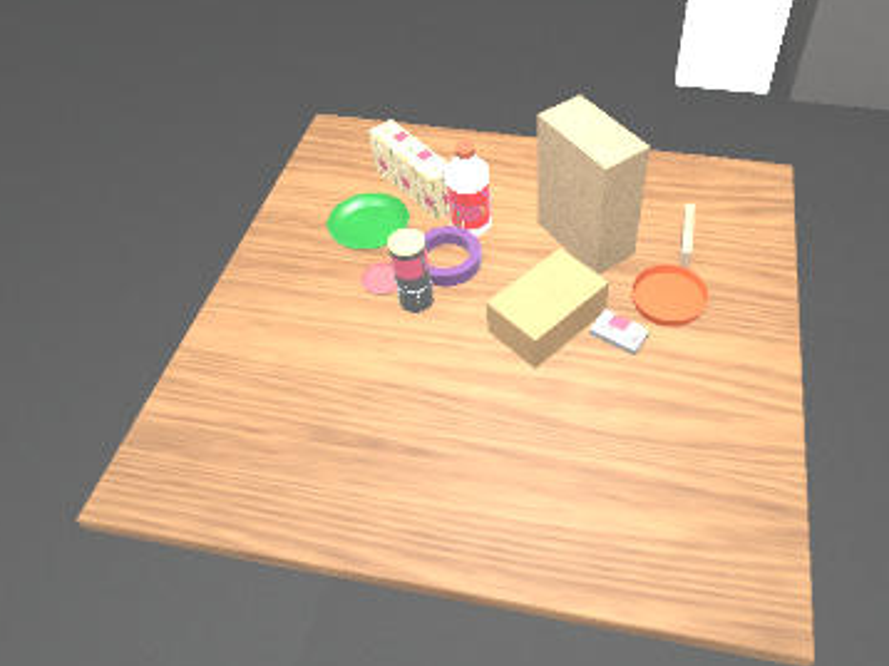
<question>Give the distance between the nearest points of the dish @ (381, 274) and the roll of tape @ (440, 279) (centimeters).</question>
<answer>2 cm</answer>
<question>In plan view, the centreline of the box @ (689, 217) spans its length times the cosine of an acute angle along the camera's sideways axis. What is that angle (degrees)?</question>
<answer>76 deg</answer>
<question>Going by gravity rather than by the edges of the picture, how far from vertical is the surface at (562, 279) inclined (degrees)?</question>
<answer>90 deg</answer>
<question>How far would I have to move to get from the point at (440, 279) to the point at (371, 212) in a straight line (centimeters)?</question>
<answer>21 cm</answer>
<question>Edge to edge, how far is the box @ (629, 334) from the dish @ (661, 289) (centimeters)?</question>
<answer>2 cm</answer>
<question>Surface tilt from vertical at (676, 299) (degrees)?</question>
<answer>90 deg</answer>
